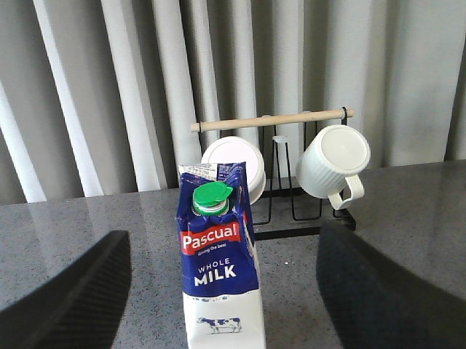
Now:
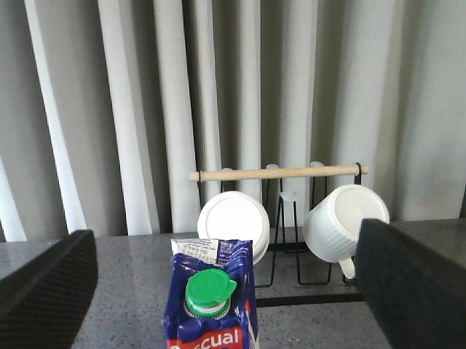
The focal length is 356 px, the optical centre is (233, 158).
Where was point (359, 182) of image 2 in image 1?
[344, 124]
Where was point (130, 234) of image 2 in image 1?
[140, 190]
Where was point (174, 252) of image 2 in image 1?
[181, 175]
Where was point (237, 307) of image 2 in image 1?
[233, 207]
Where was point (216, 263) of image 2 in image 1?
[216, 180]
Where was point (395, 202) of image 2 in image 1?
[384, 150]
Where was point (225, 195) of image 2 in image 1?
[224, 140]
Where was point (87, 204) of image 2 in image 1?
[99, 164]
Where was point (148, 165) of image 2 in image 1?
[152, 125]
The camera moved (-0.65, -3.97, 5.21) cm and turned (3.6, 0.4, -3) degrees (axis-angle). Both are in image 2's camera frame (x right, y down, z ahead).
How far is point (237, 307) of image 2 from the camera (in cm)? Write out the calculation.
Same point in image 1: (233, 207)
Lens distortion: small
Without the rotation = (233, 207) rotated by (-3.6, -0.4, 3) degrees = (227, 230)
Disparity in y = 230 - 307 = -77 px
Pixels from centre = 230 - 158 = 72 px
Depth = (focal length * move down - pixels from centre * move ahead) / disparity = (356 * (-3.97) - 72 * 5.21) / (-77) = (-1413.32 - 375.12) / (-77) = -1788.44 / (-77) = 23.2 cm
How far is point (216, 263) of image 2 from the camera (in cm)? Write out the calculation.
Same point in image 1: (216, 180)
Lens distortion: small
Without the rotation = (216, 180) rotated by (-3.6, -0.4, 3) degrees = (212, 202)
Disparity in y = 202 - 263 = -61 px
Pixels from centre = 202 - 158 = 44 px
Depth = (focal length * move down - pixels from centre * move ahead) / disparity = (356 * (-3.97) - 44 * 5.21) / (-61) = (-1413.32 - 229.24) / (-61) = -1642.56 / (-61) = 26.9 cm
